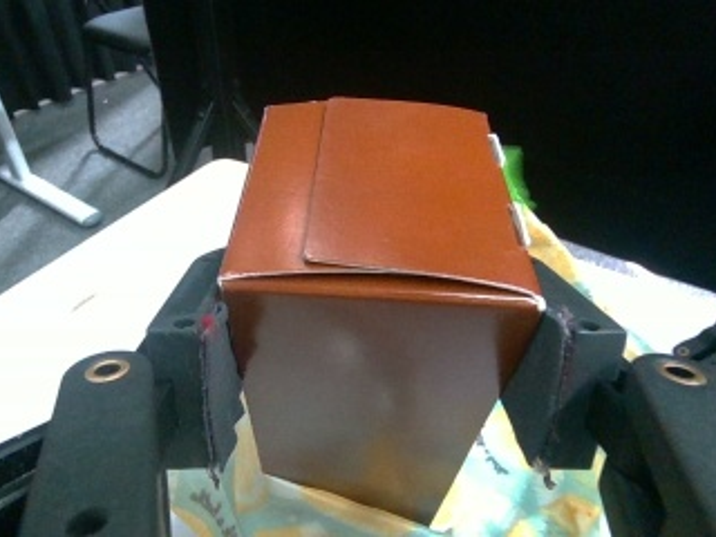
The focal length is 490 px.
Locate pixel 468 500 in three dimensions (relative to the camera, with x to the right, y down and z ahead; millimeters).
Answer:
(59, 124, 265)

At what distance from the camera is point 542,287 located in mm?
90

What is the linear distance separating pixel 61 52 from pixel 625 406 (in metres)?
2.442

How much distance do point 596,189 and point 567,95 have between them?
0.224 metres

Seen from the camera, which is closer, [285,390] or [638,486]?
[638,486]

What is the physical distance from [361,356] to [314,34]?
1.309m

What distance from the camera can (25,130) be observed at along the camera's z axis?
180.5 cm

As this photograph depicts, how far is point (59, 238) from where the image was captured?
133.8cm

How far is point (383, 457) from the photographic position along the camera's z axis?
0.123 meters

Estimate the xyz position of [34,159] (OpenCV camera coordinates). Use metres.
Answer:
(-1.160, -0.390, 1.643)

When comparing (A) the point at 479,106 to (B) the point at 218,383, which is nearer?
(B) the point at 218,383

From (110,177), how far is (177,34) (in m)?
0.594

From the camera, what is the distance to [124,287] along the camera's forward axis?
37.0 centimetres

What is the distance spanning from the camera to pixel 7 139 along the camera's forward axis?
140.4 centimetres

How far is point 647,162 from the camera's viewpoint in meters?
1.051

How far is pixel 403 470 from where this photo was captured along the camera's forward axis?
0.129 meters

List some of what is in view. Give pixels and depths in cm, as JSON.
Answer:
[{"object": "brown carton", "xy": [379, 280], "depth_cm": 8.0}]

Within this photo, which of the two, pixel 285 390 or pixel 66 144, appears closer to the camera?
pixel 285 390
